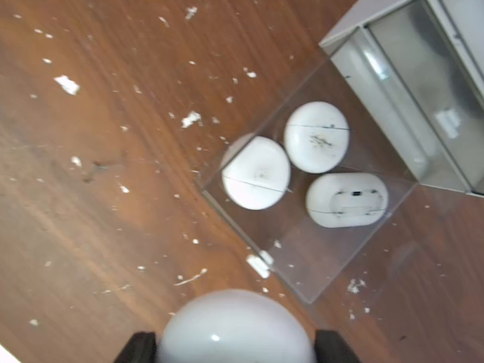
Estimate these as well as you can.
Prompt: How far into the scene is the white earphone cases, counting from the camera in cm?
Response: Roughly 23.3 cm

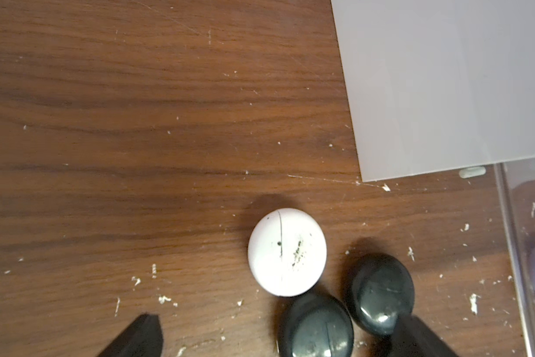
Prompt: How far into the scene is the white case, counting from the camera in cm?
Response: Roughly 17.3 cm

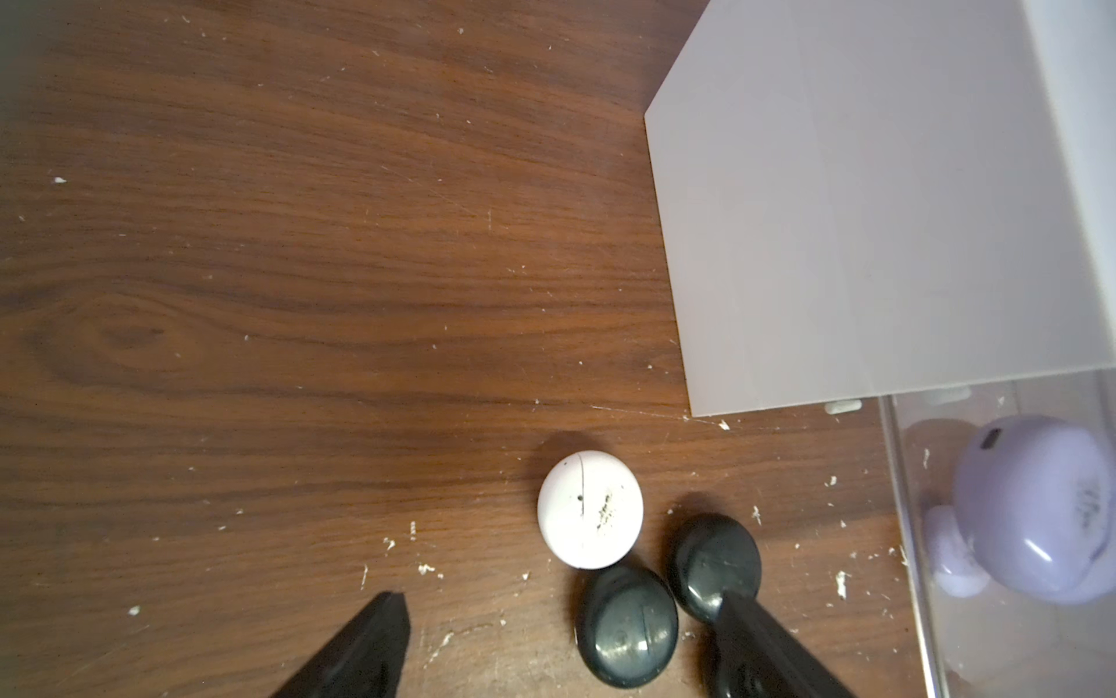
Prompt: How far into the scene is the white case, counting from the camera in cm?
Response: Roughly 17.2 cm

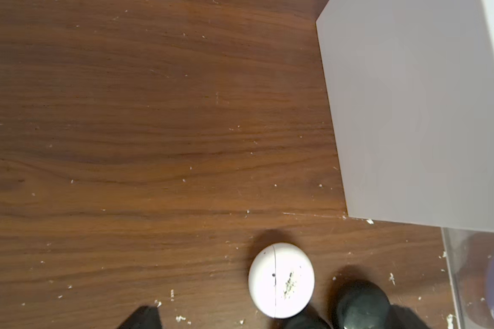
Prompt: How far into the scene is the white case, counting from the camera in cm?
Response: Roughly 20.3 cm

